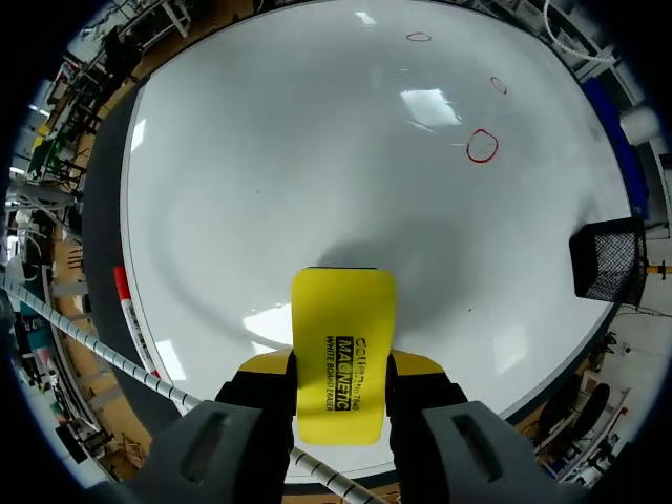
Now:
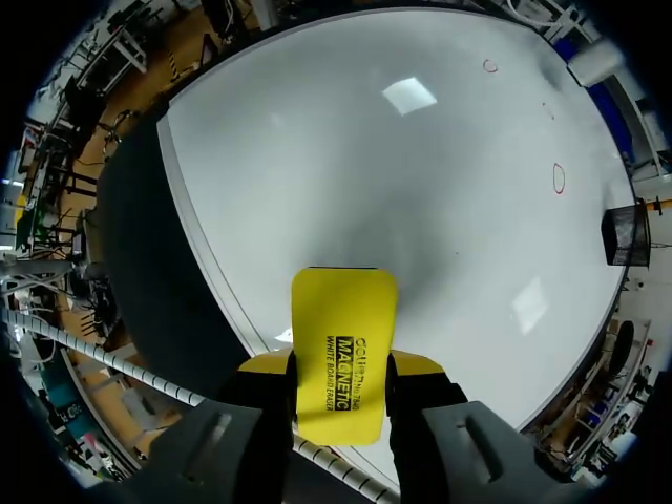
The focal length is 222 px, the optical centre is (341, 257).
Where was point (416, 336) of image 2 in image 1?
[206, 266]
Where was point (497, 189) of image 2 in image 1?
[340, 136]
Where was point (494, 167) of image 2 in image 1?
[347, 115]
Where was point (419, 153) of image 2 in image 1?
[262, 107]
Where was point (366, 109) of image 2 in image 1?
[243, 79]
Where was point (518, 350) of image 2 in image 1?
hidden
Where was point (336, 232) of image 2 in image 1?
[181, 168]
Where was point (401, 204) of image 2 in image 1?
[226, 147]
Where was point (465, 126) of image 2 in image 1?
[330, 81]
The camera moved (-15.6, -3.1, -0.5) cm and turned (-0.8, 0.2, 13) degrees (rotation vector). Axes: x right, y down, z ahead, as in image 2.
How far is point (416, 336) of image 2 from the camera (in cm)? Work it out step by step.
Match in image 1: (206, 266)
Lens distortion: too large to triangulate
Depth by eye ≈ 15.1 cm
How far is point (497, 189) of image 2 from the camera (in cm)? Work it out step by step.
Match in image 1: (340, 136)
Lens distortion: too large to triangulate
Depth by eye ≈ 15.0 cm
